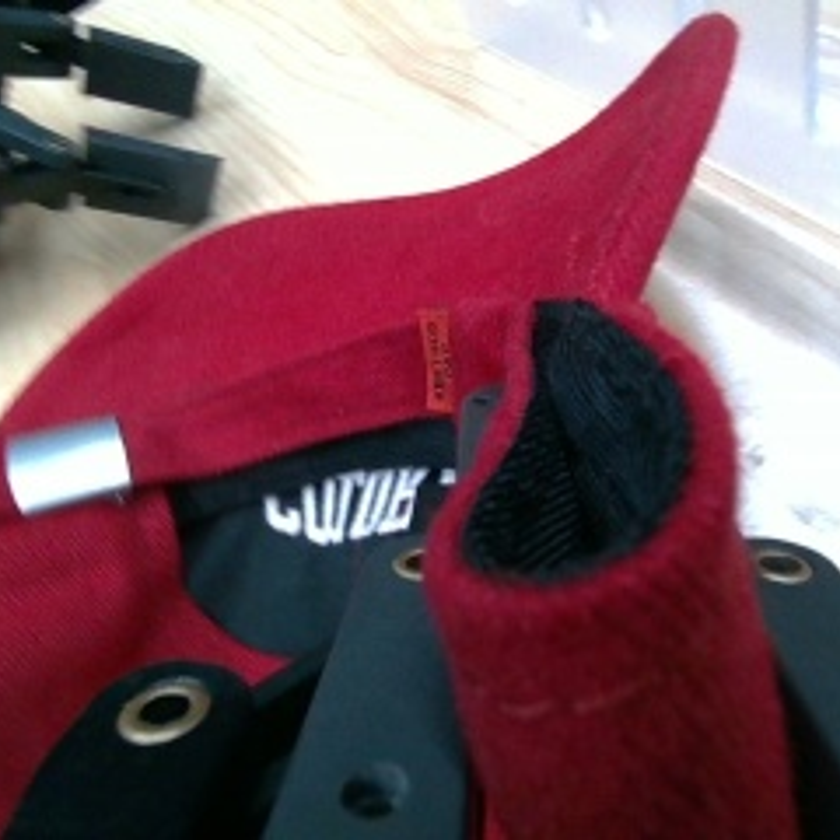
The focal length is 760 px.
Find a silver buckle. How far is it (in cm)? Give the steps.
Pixel: (68, 463)
Endpoints: (10, 478), (123, 454)
Apparent size = √((123 − 10)² + (478 − 454)²) = 116 px
Actual size ≈ 2.5 cm
Distance = focal length × actual size ÷ apparent size = 760 × 2.5 ÷ 116 = 16.4 cm
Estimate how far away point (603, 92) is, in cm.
23.1
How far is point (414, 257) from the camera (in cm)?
20.4
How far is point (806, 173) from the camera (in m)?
0.182
